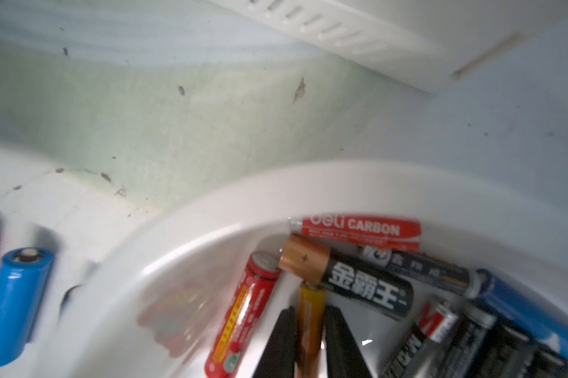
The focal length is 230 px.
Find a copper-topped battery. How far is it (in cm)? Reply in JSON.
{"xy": [304, 260], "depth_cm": 7.9}
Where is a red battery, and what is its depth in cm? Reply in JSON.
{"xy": [260, 276], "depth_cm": 8.3}
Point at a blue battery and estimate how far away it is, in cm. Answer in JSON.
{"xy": [499, 296], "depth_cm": 8.4}
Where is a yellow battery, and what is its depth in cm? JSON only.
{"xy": [311, 294], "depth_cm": 8.2}
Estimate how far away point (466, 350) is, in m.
0.086
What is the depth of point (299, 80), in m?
0.092
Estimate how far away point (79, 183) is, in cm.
10.4
